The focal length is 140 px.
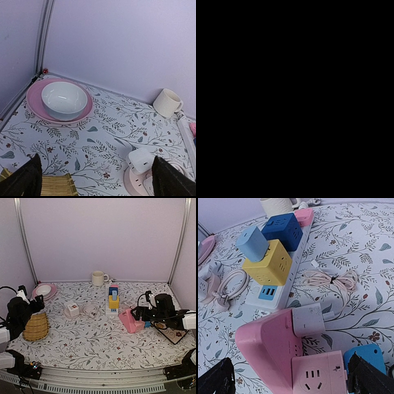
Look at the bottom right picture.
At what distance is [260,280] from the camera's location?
247 mm

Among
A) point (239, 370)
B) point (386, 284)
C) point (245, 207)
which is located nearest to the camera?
point (386, 284)

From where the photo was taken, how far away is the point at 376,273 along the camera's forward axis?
0.730 feet

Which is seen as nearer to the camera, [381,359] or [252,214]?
[381,359]

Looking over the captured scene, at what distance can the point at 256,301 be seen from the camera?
0.825 feet

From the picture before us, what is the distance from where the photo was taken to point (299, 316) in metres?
0.193

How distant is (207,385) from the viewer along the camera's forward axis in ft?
0.182

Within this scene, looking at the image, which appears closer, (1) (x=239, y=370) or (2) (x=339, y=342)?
(2) (x=339, y=342)

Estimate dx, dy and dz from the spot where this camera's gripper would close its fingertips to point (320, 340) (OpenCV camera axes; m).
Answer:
(0.042, 0.018, 0.115)

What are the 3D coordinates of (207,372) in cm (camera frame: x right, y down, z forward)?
(-5.4, 4.8, 6.5)

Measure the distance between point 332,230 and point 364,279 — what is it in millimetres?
157

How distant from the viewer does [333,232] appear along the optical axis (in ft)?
1.002

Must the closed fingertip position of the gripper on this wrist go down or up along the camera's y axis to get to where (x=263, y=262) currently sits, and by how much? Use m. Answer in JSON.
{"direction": "up", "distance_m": 0.102}

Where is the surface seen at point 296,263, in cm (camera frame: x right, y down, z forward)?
(0.1, -6.5, 27.9)

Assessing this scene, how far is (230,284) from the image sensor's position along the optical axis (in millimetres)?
354

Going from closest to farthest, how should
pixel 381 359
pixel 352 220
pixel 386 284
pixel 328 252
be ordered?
pixel 381 359 < pixel 386 284 < pixel 328 252 < pixel 352 220

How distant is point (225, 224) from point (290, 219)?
0.554 m

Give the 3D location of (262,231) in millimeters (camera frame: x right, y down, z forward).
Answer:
(-64, -128, 251)

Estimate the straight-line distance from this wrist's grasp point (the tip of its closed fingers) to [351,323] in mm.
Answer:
142

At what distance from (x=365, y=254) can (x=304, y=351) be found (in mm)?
216

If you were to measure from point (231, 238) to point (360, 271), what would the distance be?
1.673 ft

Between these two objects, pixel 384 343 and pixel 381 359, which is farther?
pixel 384 343

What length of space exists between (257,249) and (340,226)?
230 mm

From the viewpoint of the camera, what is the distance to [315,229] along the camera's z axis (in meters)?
0.333

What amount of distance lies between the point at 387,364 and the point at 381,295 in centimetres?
11.0

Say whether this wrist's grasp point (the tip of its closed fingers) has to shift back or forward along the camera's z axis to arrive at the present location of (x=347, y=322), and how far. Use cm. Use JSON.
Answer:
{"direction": "forward", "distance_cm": 11.3}

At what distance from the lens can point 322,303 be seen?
236 mm
